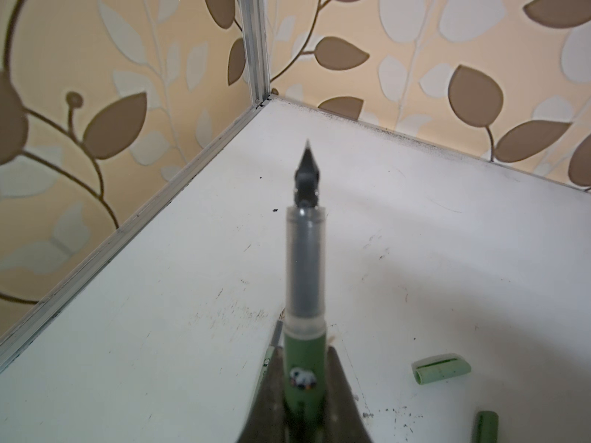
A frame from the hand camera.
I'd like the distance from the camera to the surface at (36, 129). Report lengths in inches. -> 9.8 in
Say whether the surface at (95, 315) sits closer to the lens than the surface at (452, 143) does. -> Yes
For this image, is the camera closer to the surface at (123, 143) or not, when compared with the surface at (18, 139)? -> No
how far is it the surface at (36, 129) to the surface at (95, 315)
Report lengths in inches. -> 7.5 in
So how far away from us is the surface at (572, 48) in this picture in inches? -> 12.8 in
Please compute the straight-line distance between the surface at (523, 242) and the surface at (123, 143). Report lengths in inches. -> 22.2 in
